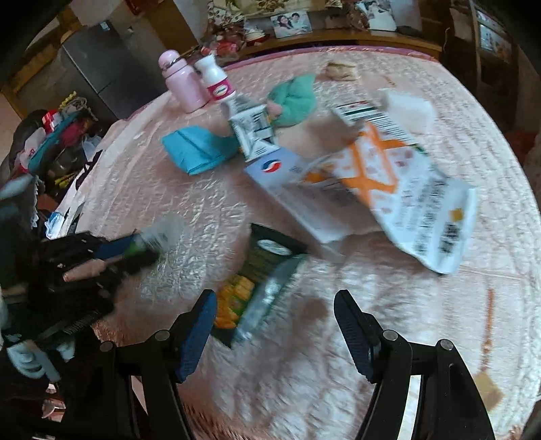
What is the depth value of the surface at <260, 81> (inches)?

13.9 in.

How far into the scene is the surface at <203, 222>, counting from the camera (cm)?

19.7 cm.

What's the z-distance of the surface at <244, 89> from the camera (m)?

0.347 m.

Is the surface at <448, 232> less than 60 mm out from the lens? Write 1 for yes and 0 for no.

0

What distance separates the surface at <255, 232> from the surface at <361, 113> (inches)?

6.1 in.

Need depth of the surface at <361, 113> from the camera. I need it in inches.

6.5 in.

